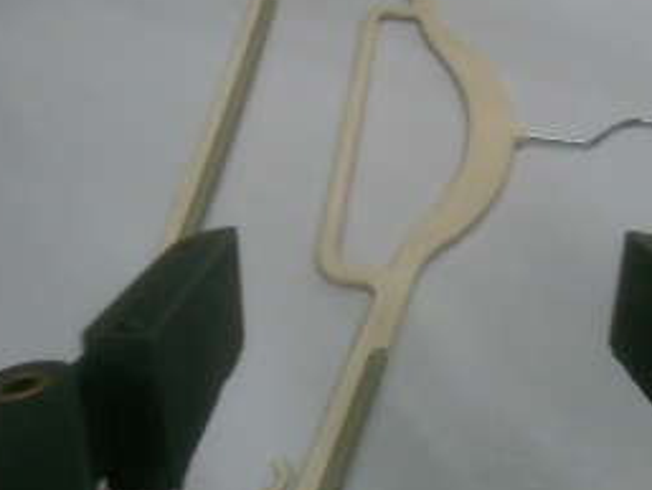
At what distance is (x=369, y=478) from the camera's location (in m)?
0.162

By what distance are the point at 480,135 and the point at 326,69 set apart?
7.7 cm

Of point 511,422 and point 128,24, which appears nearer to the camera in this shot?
point 511,422

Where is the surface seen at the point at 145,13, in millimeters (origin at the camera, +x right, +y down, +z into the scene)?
(-87, -113, 273)

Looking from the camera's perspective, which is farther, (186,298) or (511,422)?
(511,422)

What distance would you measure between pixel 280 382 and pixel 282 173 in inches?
3.27

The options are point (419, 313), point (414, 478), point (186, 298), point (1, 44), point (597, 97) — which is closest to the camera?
point (186, 298)

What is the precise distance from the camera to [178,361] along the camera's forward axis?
0.075 meters

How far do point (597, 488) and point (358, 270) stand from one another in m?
0.100

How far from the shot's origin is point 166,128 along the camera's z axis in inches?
9.25

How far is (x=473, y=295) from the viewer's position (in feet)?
0.623

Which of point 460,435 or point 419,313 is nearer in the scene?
point 460,435

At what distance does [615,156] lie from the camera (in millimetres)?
219

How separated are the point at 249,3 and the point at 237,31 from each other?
0.069ft

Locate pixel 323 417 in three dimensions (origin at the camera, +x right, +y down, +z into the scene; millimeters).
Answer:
(0, 53, 172)

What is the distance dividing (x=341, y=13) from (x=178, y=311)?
0.233m

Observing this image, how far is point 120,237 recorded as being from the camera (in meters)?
0.208

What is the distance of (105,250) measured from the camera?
8.10 inches

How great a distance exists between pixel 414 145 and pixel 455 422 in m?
0.111

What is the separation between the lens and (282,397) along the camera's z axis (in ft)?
0.575

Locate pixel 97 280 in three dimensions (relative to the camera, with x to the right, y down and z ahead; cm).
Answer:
(-7.8, 1.2, 20.0)

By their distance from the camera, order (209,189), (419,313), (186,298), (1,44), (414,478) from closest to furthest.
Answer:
(186,298), (414,478), (419,313), (209,189), (1,44)

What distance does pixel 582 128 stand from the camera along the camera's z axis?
0.747 ft
